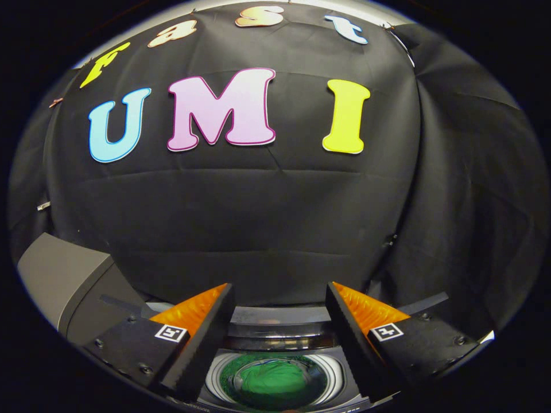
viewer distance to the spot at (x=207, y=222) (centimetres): 63.1
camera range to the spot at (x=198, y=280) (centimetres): 73.7
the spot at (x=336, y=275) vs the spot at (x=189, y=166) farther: spot at (x=336, y=275)
